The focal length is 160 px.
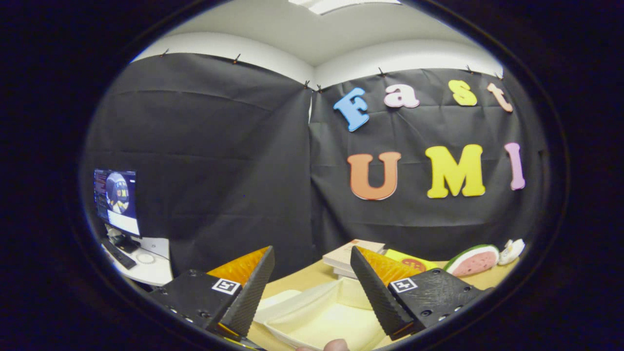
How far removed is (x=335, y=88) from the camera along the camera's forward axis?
1.16m

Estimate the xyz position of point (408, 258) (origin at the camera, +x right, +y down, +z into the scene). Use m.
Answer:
(0.368, 0.368, 0.467)

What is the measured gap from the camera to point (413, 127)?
2.494 feet

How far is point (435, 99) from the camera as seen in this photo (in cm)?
64.2

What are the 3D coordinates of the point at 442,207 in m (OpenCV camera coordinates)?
(0.665, 0.181, 0.613)

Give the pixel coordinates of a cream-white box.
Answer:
[317, 316]

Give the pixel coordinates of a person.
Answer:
(336, 345)

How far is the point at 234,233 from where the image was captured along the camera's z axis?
2.330ft

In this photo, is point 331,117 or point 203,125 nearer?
point 203,125

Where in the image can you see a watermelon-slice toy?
[472, 260]

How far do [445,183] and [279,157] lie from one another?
989 mm

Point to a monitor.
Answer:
(117,201)

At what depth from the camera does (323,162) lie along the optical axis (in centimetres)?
107.6

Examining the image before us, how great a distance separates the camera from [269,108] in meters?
0.90

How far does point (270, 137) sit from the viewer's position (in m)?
0.91

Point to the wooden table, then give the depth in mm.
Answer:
[302,280], 512 mm

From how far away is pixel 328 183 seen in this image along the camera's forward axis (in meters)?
1.06

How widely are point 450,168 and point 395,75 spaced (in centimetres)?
85.4

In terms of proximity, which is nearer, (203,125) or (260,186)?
(203,125)

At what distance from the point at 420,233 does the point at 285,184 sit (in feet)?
2.83

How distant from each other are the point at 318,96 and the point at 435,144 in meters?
1.04

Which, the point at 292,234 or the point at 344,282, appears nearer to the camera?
the point at 344,282
